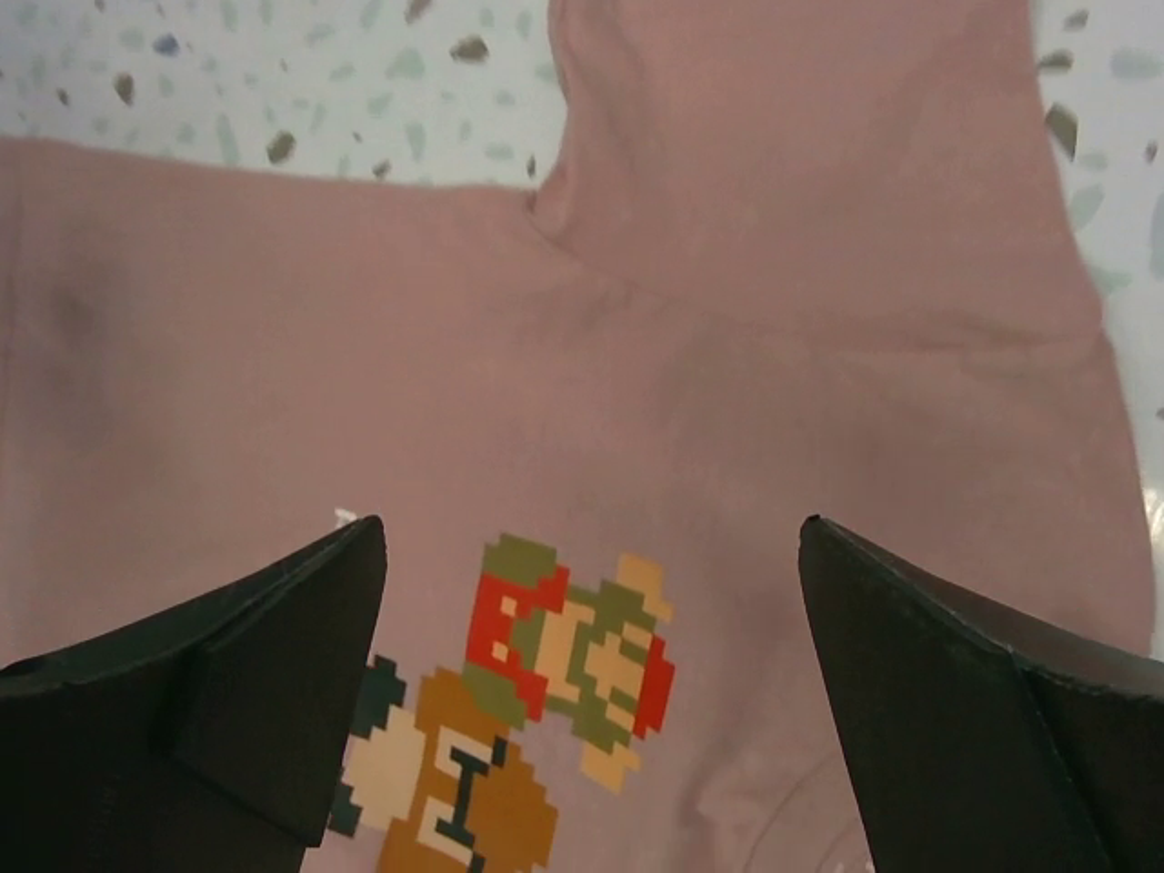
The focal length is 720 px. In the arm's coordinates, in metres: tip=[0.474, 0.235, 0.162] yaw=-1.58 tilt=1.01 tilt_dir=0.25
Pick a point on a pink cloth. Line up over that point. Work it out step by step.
Pink cloth: pixel (790, 291)
Going straight down, the gripper lands at: (727, 520)
Error right in the picture ≈ 0.026 m
Error up in the picture ≈ 0.084 m
Picture right, in the arm's axes = (cos(yaw), sin(yaw)) = (cos(-1.58), sin(-1.58)) = (-0.009, -1.000)
Picture up, in the arm's axes = (-sin(yaw), cos(yaw)) = (1.000, -0.009)
Move = error right × picture right + error up × picture up = 0.026 × (-0.009, -1.000) + 0.084 × (1.000, -0.009) = (0.084, -0.027) m
Goal = tip + move = (0.474, 0.235) + (0.084, -0.027) = (0.558, 0.208) m
Distance to move = √(0.084² + (-0.027)²) = 0.088 m
Lined up before moving (within 0.02 m)? 0.088 ≥ 0.02, so no
